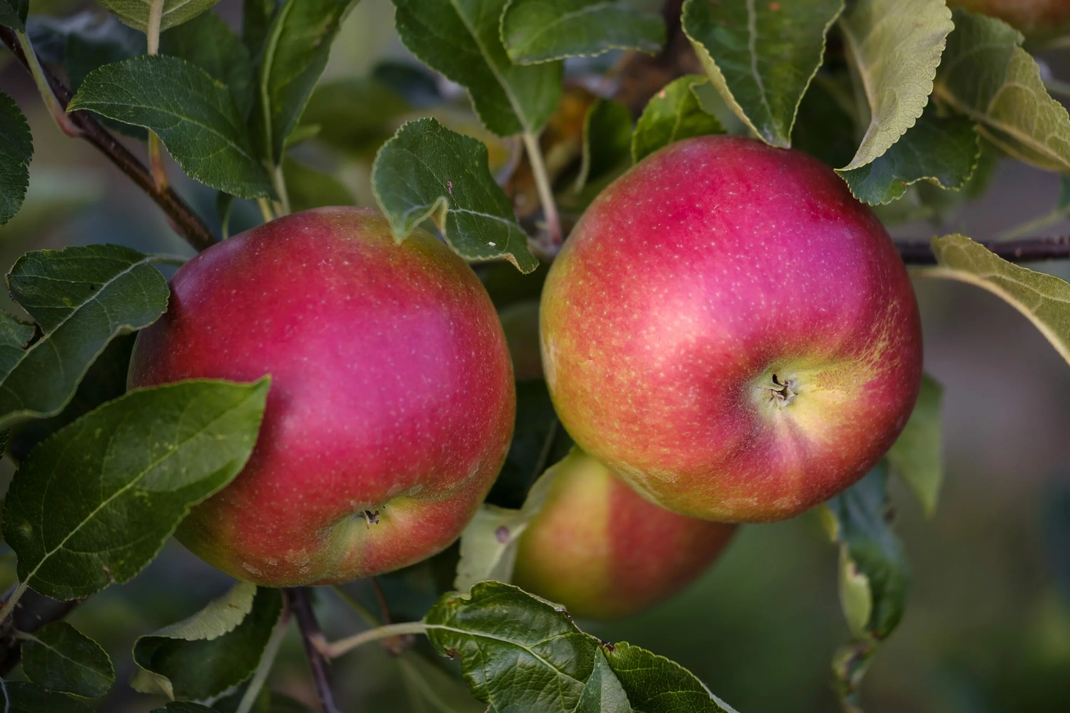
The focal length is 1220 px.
1. will need to grip the apple at (x=732, y=332), how wide is it
A: 3.5 centimetres
B: 7.5 centimetres
B: 7.5 centimetres
2. how long is the leaf stem at (x=544, y=193) actually, not in the image
A: 2.9 centimetres
B: 1.5 centimetres
C: 0.7 centimetres
D: 0.4 centimetres
A: 2.9 centimetres
3. depth check: the leaf stem at (x=544, y=193) vs the green leaf at (x=181, y=119), which is farther
A: the leaf stem
B: the green leaf
A: the leaf stem
